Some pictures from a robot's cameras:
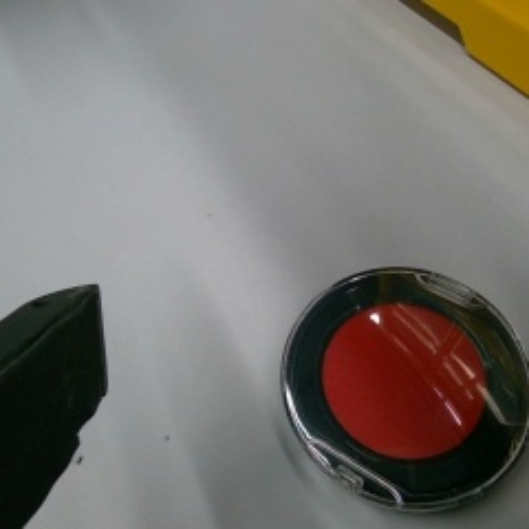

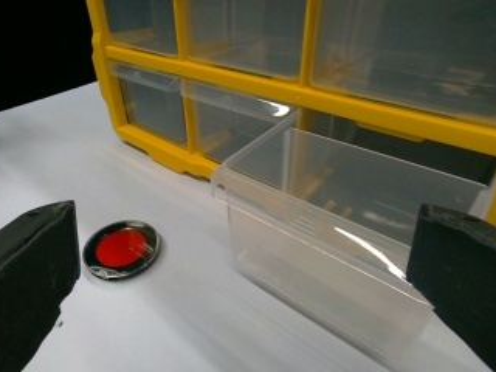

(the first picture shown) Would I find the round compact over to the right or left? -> right
